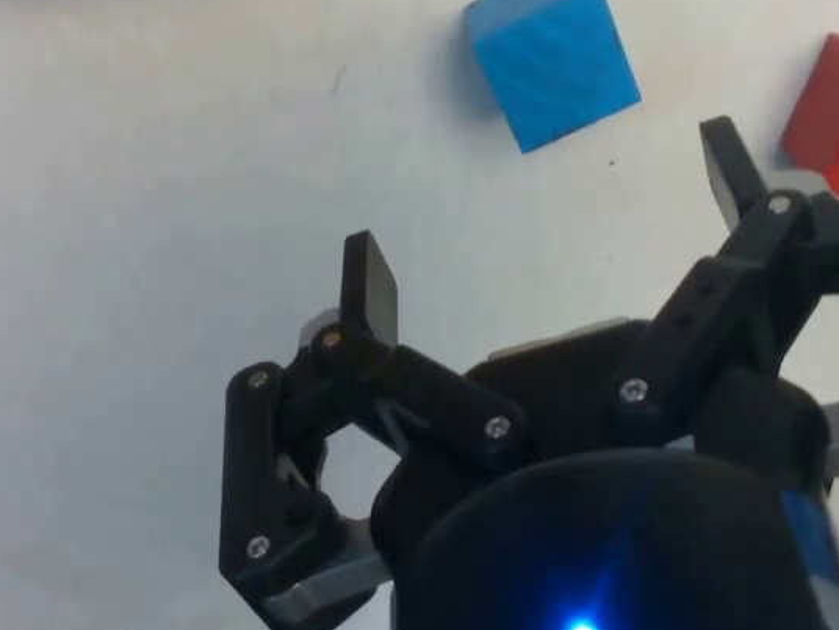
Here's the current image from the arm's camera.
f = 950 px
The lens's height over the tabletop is 39.1 cm.
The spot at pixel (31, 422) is 0.0 cm above the tabletop.
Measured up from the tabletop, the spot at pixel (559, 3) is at 5.1 cm.
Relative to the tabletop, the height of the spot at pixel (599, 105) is 5.2 cm.
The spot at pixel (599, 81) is 5.2 cm above the tabletop.
